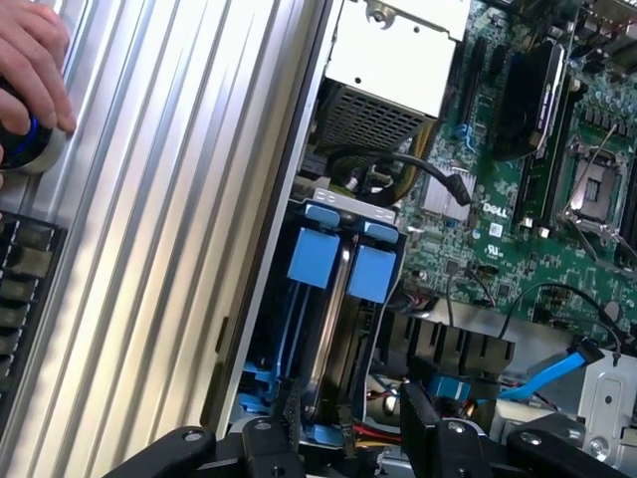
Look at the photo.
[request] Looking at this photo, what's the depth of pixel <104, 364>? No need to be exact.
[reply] Looking through the camera, pixel <104, 364> is about 0.32 m away.
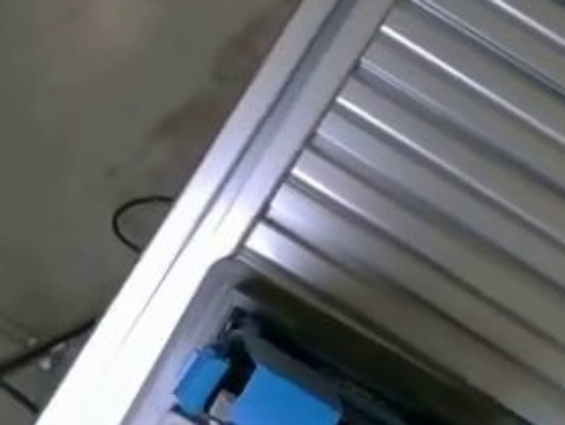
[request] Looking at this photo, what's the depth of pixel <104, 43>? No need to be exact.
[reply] Looking through the camera, pixel <104, 43> is about 1.23 m away.
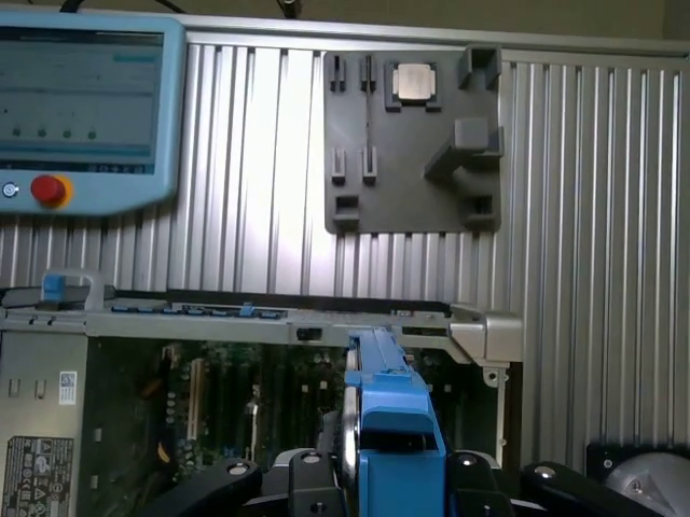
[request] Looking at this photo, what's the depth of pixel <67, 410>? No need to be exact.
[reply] Looking through the camera, pixel <67, 410> is about 0.33 m away.
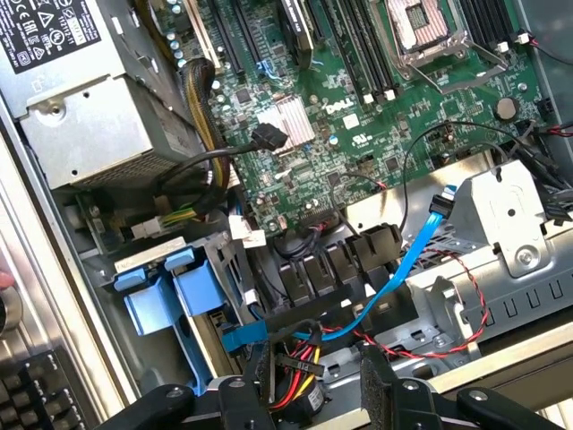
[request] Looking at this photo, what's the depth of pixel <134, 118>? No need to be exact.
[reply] Looking through the camera, pixel <134, 118> is about 0.19 m away.
